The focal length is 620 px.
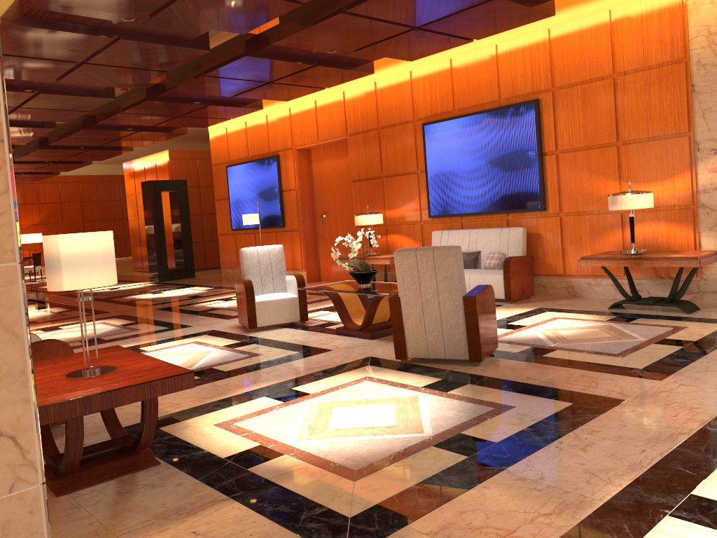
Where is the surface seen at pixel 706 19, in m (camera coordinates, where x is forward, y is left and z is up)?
(6.58, -3.69, 2.38)

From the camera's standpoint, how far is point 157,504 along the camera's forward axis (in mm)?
2853

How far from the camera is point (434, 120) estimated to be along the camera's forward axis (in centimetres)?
939

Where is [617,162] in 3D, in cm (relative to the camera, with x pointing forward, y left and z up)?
(738, -308, 97)

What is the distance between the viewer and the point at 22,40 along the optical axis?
20.7 ft

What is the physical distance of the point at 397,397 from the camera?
4.22 meters

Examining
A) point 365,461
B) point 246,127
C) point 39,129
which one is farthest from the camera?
point 246,127

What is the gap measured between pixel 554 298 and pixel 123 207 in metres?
22.2

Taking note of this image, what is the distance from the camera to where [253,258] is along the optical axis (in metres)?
7.63

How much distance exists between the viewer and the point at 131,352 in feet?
12.3

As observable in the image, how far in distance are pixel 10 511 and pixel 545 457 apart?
7.68ft

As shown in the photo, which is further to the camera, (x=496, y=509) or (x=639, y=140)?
(x=639, y=140)

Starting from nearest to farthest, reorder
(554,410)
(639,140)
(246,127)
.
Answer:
(554,410) < (639,140) < (246,127)

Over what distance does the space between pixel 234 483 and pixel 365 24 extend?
5100 mm

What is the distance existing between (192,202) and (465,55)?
11.2m

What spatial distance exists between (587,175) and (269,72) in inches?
172

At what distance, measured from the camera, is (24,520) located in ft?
5.37

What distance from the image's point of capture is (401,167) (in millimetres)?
9970

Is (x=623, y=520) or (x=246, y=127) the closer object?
(x=623, y=520)

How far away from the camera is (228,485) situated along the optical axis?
300 centimetres

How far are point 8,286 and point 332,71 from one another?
24.5 ft

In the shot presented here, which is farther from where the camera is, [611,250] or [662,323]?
[611,250]

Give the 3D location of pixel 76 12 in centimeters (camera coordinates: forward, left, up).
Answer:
(589, 267, 220)
